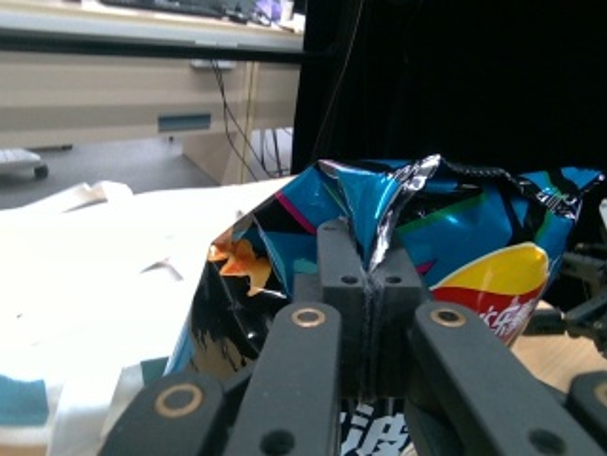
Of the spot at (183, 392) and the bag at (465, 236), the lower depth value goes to the spot at (183, 392).
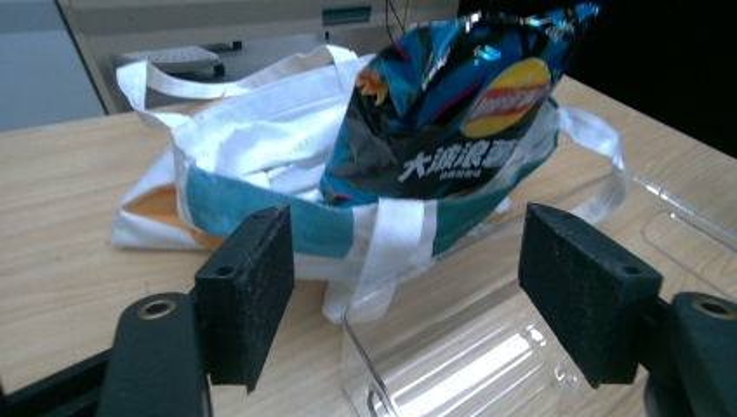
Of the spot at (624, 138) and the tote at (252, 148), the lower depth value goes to the tote at (252, 148).
